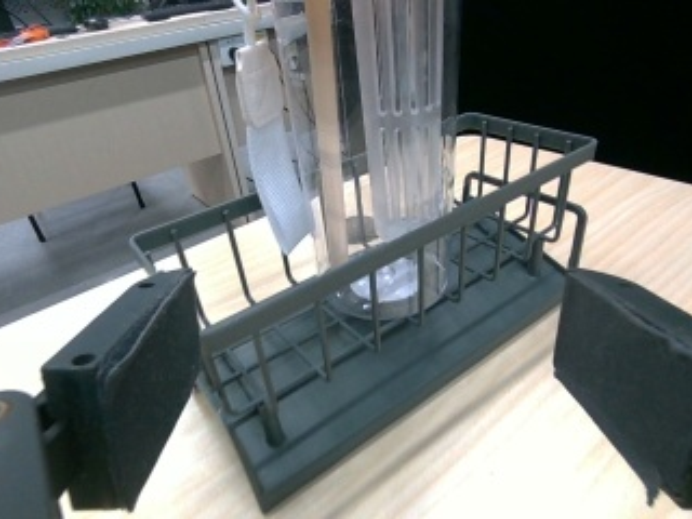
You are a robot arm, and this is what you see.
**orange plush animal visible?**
no

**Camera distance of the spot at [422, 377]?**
9.9 in.

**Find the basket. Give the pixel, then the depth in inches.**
[390, 325], 10.4 in

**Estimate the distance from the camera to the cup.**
Depth: 7.7 in.

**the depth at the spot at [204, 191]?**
I'd estimate 78.2 in.

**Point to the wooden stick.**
[325, 130]

